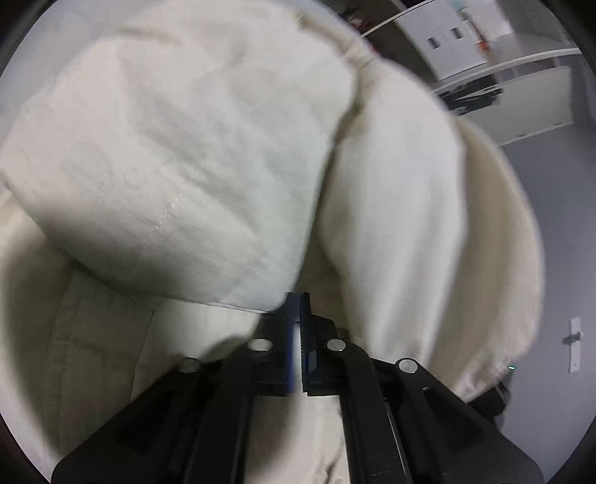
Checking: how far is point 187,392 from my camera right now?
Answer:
0.058 m
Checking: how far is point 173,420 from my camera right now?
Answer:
0.047 m
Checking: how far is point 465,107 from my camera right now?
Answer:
1.146 m
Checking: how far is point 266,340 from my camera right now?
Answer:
0.085 m
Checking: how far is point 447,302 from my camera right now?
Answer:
0.103 m
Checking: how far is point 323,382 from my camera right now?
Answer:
0.072 m
